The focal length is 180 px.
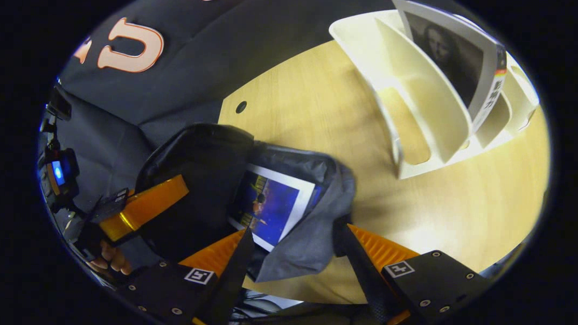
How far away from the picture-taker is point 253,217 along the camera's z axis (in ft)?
1.094

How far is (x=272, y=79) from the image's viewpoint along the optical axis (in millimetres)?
531

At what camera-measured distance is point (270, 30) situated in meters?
0.376

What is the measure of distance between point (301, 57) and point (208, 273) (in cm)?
63.4

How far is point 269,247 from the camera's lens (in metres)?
0.296

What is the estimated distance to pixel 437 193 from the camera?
181 millimetres

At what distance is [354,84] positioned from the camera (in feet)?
1.101

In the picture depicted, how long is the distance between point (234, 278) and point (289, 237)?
0.154m

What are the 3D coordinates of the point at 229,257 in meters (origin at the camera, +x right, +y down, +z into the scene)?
(-0.040, 0.073, 0.095)

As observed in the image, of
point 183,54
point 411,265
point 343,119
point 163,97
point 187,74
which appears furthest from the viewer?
point 163,97

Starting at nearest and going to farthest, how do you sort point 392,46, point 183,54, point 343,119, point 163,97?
point 392,46, point 343,119, point 183,54, point 163,97

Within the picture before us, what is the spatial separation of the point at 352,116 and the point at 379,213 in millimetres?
211

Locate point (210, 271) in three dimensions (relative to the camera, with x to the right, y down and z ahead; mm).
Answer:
(-44, 69, 70)

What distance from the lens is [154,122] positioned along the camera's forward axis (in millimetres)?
704

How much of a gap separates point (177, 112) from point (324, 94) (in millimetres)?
731

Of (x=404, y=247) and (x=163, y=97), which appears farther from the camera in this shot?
(x=163, y=97)

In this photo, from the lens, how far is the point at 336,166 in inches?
10.05

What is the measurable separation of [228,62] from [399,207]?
664 mm

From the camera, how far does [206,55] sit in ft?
1.387

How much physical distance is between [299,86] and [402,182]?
37.5 centimetres

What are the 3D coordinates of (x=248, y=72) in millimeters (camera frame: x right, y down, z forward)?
(-154, -386, 560)

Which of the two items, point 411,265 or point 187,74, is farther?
point 187,74

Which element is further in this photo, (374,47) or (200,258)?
(374,47)
